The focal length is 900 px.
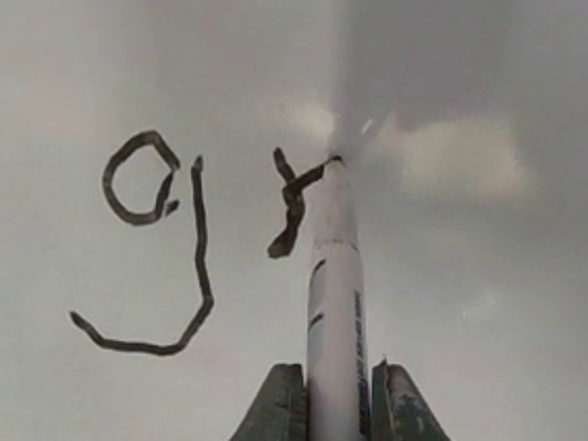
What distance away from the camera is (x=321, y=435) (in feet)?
0.38

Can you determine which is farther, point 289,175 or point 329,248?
point 289,175

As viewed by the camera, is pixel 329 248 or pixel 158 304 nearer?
pixel 329 248

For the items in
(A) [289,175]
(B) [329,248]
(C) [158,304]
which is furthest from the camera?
(C) [158,304]

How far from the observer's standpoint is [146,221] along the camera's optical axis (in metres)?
0.21

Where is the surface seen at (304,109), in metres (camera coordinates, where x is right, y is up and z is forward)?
(0.003, 0.023, 0.190)

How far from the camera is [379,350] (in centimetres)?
21.8

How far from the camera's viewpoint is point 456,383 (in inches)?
8.65

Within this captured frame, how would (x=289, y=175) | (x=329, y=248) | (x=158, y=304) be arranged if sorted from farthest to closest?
1. (x=158, y=304)
2. (x=289, y=175)
3. (x=329, y=248)

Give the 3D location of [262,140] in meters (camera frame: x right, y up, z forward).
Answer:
(-0.006, 0.017, 0.194)

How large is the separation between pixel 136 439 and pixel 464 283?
9.9 centimetres

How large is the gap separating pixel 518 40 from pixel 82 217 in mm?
104

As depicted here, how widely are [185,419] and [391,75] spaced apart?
10.7 cm

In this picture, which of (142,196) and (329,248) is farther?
(142,196)

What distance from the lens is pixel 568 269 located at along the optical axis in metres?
0.20

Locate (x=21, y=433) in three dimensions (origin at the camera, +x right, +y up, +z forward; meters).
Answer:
(-0.073, -0.058, 0.242)

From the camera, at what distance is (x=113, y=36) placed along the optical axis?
18.7cm

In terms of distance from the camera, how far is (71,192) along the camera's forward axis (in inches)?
8.09

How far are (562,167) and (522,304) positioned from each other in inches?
1.42

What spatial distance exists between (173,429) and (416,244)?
0.09 m

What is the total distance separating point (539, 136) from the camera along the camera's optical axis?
0.19m

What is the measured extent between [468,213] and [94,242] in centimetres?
8.6

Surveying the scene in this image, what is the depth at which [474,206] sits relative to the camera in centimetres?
19.6
